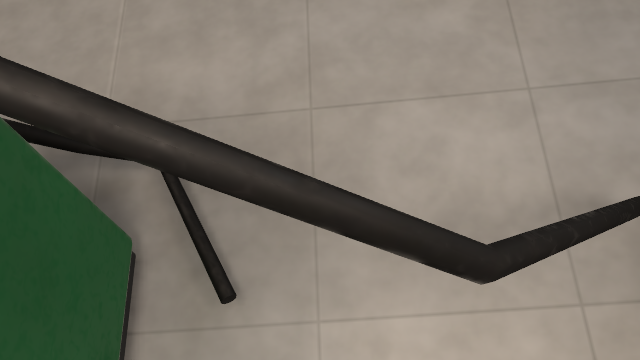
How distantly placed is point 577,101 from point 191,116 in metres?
1.063

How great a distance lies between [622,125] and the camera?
59.89 inches

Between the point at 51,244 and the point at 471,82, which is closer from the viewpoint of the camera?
the point at 51,244

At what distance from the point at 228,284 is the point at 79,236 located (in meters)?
0.355

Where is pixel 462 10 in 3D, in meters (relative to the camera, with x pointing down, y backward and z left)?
(-0.506, -1.751, -0.425)

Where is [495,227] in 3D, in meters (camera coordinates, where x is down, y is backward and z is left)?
(0.116, -1.434, -0.429)

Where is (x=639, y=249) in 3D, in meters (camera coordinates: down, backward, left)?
(0.162, -1.371, -0.746)

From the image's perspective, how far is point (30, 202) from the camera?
1016 mm

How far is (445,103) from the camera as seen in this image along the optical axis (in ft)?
5.284

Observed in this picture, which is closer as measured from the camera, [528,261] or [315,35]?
[528,261]

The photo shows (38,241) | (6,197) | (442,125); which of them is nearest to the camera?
(6,197)

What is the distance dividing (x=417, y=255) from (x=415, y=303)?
0.870 m

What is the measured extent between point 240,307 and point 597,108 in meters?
1.058

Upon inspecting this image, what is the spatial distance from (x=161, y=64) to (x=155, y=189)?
1.400ft

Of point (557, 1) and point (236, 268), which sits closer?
point (236, 268)

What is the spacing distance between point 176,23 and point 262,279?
35.54 inches

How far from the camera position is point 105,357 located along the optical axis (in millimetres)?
1244

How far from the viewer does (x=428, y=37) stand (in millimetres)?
1720

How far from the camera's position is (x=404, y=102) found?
162.7 cm

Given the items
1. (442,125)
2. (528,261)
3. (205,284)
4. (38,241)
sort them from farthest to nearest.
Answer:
1. (442,125)
2. (205,284)
3. (38,241)
4. (528,261)

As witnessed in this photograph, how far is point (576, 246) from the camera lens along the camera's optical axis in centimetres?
139.1

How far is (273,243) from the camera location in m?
1.479

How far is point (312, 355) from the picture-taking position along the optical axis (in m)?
1.344
